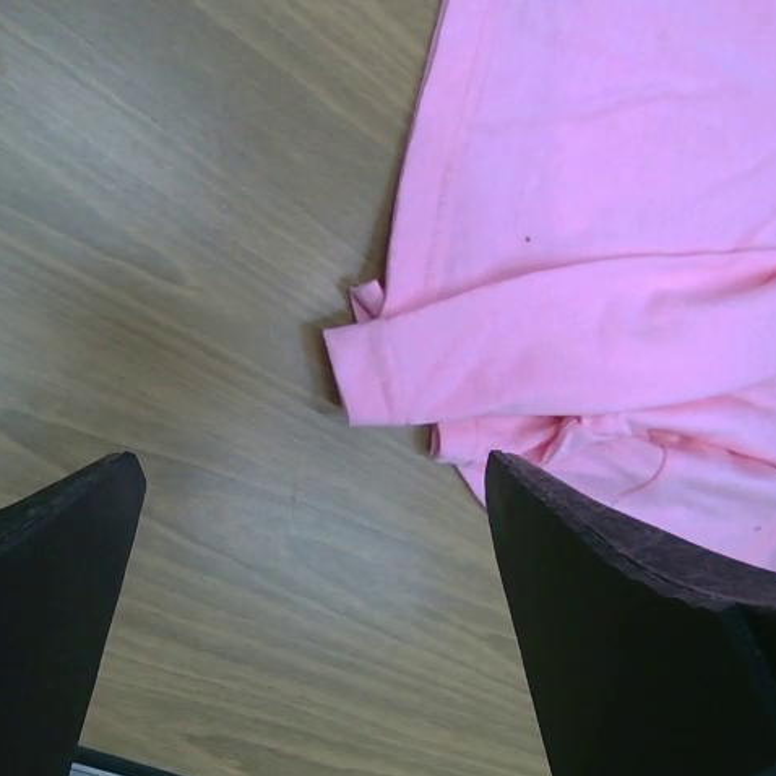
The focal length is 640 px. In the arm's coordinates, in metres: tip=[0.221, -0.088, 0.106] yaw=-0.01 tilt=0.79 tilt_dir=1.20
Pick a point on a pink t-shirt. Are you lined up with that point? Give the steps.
Pink t-shirt: at (612, 304)
Going straight down, the gripper lands at: (236, 403)
Offset right in the picture ≈ 0.160 m
Offset up in the picture ≈ 0.036 m
Picture right, in the arm's axes = (cos(yaw), sin(yaw)) = (cos(-0.01), sin(-0.01)) = (1.000, -0.010)
Picture up, in the arm's axes = (-sin(yaw), cos(yaw)) = (0.010, 1.000)
Move = offset right × picture right + offset up × picture up = 0.160 × (1.000, -0.010) + 0.036 × (0.010, 1.000) = (0.160, 0.034) m
Target = tip + move = (0.221, -0.088) + (0.160, 0.034) = (0.381, -0.054) m
Distance to move = √(0.160² + 0.034²) = 0.164 m
Lined up (within 0.02 m)? 0.164 ≥ 0.02, so no
